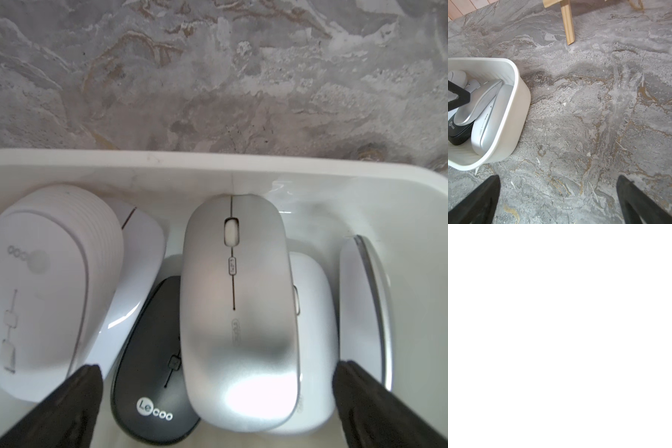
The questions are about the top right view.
From the wrist cam's point of view, where is the silver mouse at (477, 104) relative to the gripper's aim, horizontally and vertically? Answer in centimetres.
left 13.8 centimeters; up 0.1 centimeters

I want to know the distance between the gripper fingertips and the black Lecoo mouse at (458, 133). Answer in centimetres.
23.7 centimeters

whats the distance to the white storage box at (510, 132) from the gripper fingers
Answer in centimetres.
12.1 centimeters

need to line the fingers up with the wooden easel at (568, 25), which way, left or right?
right

Report the distance the wooden easel at (568, 25) lies ahead of the fingertips along the gripper's heading. Answer in centimetres.
21.0 centimeters

Where along the depth axis is the silver mouse at (477, 104), counting from the camera? Answer in centimetres.
21.2 centimeters

How far is the wooden easel at (568, 25) displaced vertically from the end effector's aim, in the end effector frame? Answer in centimetres.
up 11.6 centimeters

